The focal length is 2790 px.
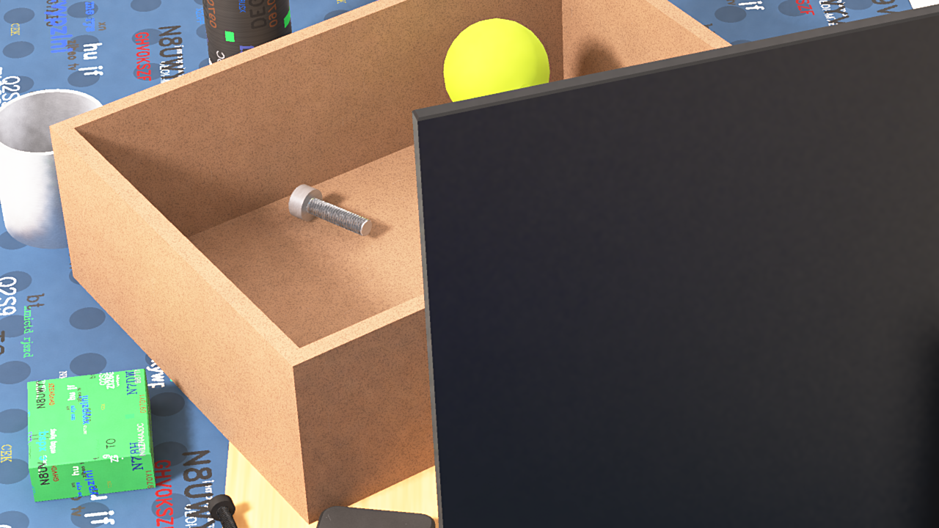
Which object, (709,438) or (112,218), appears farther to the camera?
(112,218)

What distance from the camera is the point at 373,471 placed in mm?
1648

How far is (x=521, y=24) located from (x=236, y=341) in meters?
0.418

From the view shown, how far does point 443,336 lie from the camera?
1197 mm

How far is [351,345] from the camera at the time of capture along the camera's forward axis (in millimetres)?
1585

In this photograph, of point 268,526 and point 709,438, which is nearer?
point 709,438

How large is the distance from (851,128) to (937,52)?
4.9cm

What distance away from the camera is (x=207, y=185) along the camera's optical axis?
1854mm

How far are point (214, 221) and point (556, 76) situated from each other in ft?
0.921

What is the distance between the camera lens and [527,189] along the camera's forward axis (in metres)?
1.165

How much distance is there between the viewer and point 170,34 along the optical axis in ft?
6.815

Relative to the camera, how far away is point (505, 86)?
1.831m

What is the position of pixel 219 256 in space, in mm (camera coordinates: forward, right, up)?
(1848, -165, 5)

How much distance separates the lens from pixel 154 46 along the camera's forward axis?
6.775 feet

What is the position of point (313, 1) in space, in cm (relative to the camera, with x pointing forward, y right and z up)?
(210.7, -11.8, 19.8)

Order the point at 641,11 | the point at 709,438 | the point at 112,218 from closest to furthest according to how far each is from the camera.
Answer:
the point at 709,438, the point at 112,218, the point at 641,11

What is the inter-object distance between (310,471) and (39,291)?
30.4 centimetres
